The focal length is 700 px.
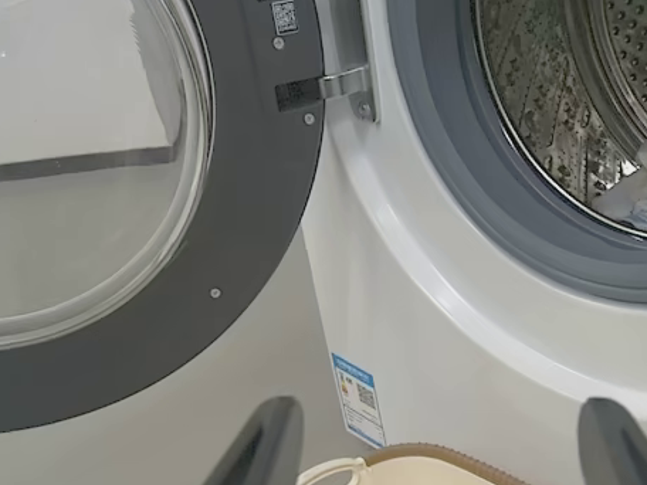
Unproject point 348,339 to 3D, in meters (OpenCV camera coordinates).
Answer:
(0.026, 0.093, 0.661)

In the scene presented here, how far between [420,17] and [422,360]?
0.892 feet

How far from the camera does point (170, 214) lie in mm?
477

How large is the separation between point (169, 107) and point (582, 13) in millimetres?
423

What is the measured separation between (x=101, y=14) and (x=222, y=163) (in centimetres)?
11.4

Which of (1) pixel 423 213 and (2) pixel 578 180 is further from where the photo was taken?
(2) pixel 578 180

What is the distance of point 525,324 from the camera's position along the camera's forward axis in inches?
19.08

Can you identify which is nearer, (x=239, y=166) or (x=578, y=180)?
(x=239, y=166)

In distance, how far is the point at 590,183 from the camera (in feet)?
2.04

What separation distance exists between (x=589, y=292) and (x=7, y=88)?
0.36 m

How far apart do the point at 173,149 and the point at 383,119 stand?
0.495ft

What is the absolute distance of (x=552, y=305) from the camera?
0.46m

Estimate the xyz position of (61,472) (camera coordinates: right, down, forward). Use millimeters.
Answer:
(-287, 257, 799)

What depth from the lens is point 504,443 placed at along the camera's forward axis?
532 millimetres

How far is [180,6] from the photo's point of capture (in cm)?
42.2

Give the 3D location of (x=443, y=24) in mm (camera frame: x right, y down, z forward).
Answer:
(81, -144, 469)

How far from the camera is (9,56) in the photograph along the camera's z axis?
39.7 centimetres

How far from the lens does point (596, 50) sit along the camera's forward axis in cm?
65.7

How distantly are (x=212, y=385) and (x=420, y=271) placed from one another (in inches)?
17.57

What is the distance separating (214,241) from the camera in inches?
19.71
